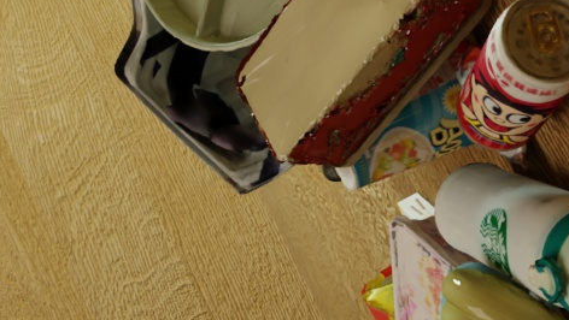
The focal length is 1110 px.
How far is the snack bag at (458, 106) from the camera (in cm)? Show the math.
Edge pixels: (459, 54), (515, 166)
True span ≈ 8.3 cm
Apparent span = √((515 - 459)² + (166 - 54)²) = 125 px
Distance from the camera = focal length · true span / apparent span = 1110 · 8.3 / 125 = 73.7 cm
